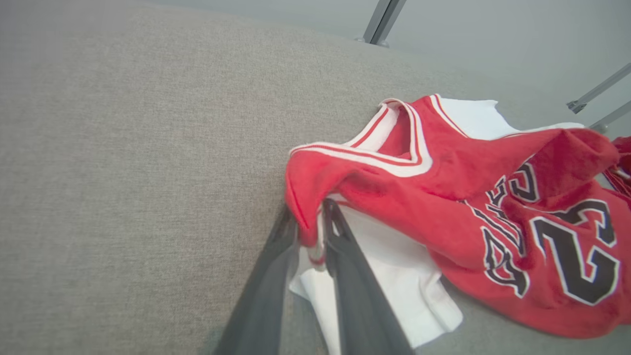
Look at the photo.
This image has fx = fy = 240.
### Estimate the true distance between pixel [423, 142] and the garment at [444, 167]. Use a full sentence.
From pixel [423, 142] to the garment at [444, 167] it is 3.8 centimetres.

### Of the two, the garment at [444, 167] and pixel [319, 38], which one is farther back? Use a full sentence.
In this photo, of the garment at [444, 167] and pixel [319, 38], the more distant one is pixel [319, 38].

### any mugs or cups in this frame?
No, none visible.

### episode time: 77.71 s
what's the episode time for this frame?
77.71 s

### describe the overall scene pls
A gripper is holding the edge of a red jersey with white trim and black-and-white lettering. White fabric lies under and beside it on a plain grey surface. Some metal posts show along the top and right, and there's a bit more red fabric at the right edge.

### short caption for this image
Gripper pinching a red sports jersey

